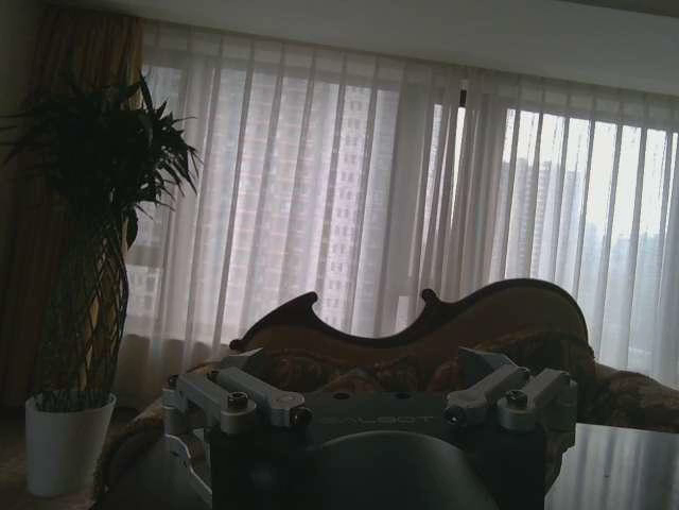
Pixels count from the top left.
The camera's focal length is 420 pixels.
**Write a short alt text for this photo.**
A dim living room seen past a robotic gripper, with a carved-back sofa and a tall plant in front of curtained windows.

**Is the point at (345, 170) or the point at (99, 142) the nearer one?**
The point at (99, 142).

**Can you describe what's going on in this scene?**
The camera looks over a dark gripper with silver-grey jaws into a dimly lit room. Behind it is a sofa with a curvy wooden back and patterned upholstery, and a tall plant with a woven trunk stands in a white pot on the left. Sheer curtains cover the windows, and high-rise buildings show through them.

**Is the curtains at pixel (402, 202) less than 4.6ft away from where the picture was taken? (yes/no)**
No.

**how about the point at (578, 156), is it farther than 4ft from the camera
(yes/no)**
Yes.

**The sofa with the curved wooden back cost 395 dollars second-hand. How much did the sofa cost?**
The sofa cost 395 dollars.

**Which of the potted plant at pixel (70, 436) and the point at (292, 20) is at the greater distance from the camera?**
The point at (292, 20).

